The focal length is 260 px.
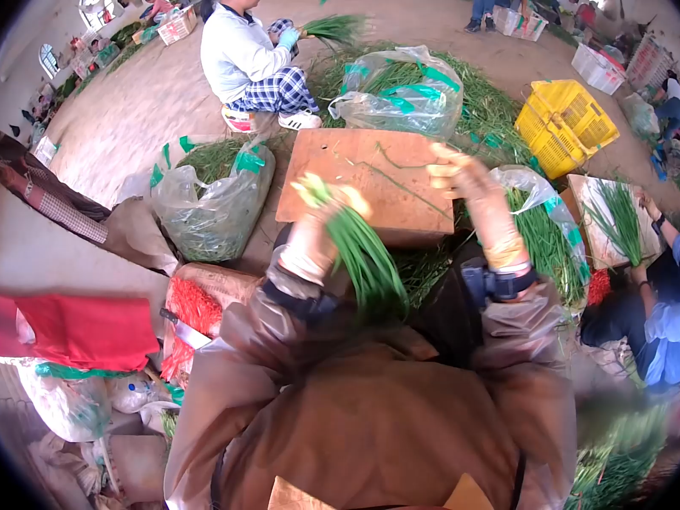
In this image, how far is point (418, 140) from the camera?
804 millimetres

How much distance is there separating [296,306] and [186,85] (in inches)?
81.22

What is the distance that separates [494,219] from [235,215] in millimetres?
869

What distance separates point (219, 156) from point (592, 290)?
5.236 ft

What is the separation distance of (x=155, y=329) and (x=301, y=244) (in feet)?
2.828

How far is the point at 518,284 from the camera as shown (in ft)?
0.909

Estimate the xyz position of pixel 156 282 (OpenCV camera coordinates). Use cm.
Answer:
(-70.3, 11.6, 81.8)

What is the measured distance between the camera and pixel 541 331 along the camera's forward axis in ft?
0.826

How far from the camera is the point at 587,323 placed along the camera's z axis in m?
0.664

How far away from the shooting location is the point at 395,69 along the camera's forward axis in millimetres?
970

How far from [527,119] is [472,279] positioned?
1.319 metres

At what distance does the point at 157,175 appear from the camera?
731mm

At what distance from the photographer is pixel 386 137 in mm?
807

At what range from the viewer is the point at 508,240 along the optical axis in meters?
0.268

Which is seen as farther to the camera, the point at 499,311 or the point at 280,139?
the point at 280,139

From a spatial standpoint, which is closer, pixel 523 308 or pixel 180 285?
pixel 523 308

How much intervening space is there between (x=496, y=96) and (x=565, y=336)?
1475 mm

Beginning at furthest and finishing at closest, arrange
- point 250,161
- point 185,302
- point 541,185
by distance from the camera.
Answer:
point 250,161 > point 185,302 > point 541,185

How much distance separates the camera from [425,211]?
0.710 metres

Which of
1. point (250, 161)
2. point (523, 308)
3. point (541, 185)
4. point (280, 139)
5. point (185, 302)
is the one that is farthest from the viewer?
point (280, 139)

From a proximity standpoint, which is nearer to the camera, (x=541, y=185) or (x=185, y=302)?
(x=541, y=185)

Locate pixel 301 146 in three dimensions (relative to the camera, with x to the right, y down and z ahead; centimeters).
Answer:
(-13.2, -36.3, 81.6)

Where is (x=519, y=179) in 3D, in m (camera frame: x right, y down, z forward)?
(0.629, -0.257, 0.728)
